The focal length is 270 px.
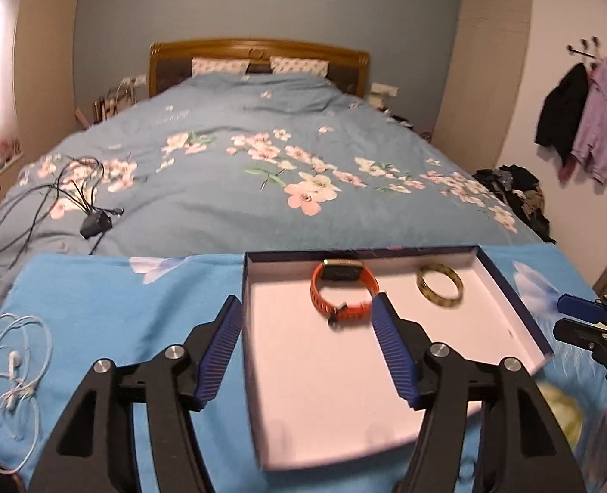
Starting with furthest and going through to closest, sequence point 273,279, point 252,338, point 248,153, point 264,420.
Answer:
point 248,153
point 273,279
point 252,338
point 264,420

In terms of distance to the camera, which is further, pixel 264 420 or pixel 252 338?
pixel 252 338

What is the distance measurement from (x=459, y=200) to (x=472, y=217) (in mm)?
97

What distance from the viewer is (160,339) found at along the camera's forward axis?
186mm

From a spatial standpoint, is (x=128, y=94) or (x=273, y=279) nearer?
(x=273, y=279)

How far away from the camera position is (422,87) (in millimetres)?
1967

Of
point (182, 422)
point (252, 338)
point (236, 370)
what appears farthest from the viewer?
point (252, 338)

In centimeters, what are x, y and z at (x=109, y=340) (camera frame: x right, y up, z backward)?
(-16.3, -8.2, -16.9)

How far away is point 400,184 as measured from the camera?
0.69 m

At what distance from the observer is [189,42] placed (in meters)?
1.47

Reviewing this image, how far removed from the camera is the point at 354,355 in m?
0.20

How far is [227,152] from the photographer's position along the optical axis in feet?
1.83

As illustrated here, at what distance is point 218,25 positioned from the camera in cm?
145.1

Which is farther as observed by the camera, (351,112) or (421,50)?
(421,50)

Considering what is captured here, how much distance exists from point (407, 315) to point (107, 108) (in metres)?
2.44

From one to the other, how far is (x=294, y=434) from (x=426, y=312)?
0.568 feet

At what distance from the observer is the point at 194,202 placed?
42.6 cm

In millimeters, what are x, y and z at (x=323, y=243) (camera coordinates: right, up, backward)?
(33, 4, -429)

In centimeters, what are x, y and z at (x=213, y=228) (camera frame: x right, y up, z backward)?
(-14.2, 2.7, -40.1)

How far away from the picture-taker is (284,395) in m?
0.17

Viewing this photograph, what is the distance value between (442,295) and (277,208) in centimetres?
29.8

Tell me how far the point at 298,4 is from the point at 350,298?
2.25m

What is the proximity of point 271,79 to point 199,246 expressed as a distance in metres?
1.62
